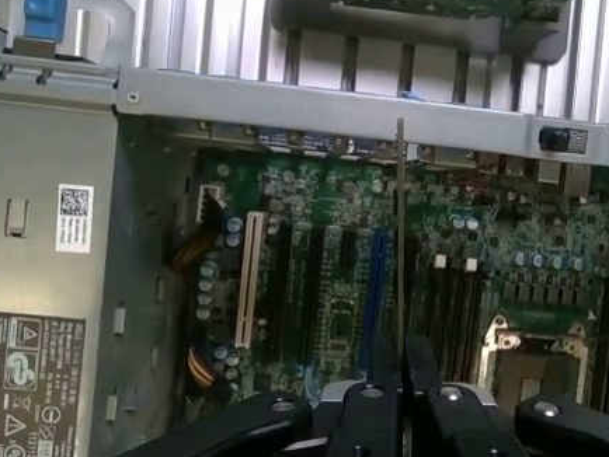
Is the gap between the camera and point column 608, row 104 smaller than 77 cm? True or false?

true

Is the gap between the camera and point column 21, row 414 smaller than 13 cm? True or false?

false

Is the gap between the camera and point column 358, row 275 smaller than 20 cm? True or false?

false

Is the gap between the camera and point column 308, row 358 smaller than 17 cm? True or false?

false

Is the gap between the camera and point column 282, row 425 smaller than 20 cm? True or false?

true

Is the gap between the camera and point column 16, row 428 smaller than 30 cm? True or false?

true

